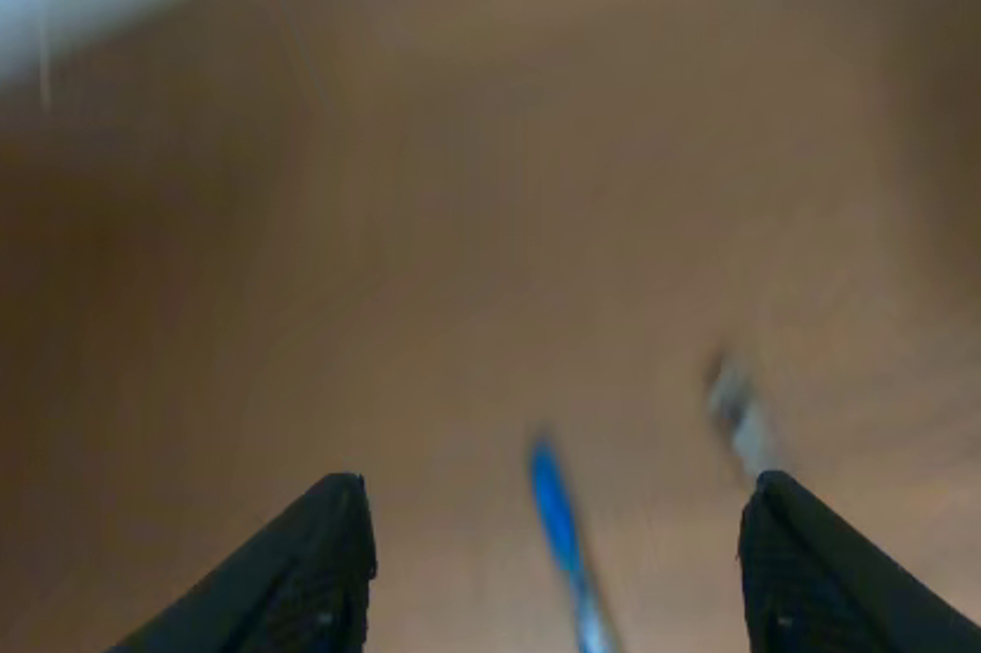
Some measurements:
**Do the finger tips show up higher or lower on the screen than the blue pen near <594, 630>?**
Higher.

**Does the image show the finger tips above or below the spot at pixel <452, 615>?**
Above.

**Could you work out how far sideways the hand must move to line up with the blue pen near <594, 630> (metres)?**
Right: 0.012 m.

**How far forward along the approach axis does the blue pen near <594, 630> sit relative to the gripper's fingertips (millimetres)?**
181 mm.

